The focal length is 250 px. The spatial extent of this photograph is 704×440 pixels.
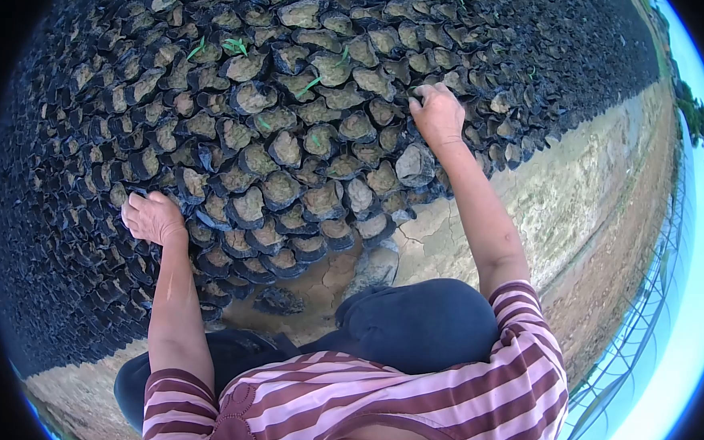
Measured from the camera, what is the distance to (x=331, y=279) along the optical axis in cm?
57.7

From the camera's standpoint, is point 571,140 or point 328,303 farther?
point 571,140

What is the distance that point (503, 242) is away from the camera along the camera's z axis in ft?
1.02

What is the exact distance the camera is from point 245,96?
0.35 m

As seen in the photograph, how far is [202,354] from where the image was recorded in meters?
0.24

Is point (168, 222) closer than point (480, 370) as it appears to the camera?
No

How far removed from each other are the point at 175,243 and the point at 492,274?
0.50m

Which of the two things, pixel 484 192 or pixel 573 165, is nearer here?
pixel 484 192

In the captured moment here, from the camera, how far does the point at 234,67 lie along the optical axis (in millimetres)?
328

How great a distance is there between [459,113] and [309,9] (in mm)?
327

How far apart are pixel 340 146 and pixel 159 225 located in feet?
1.18

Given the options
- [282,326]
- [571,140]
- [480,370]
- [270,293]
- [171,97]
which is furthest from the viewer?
[571,140]

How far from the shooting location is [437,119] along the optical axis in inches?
13.82

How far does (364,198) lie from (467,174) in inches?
7.84

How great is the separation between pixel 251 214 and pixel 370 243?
0.790 feet

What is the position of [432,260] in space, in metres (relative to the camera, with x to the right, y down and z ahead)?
(0.218, 0.110, 0.635)

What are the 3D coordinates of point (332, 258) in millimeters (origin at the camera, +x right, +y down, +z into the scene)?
(-45, 86, 552)

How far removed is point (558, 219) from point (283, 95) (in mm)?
1094

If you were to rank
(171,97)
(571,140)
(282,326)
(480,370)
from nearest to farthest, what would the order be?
(480,370), (171,97), (282,326), (571,140)

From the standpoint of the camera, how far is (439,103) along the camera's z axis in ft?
1.13

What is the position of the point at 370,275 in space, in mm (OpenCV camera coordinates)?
(41, 121, 532)

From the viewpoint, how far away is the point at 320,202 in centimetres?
46.0

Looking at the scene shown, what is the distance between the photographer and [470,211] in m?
0.35
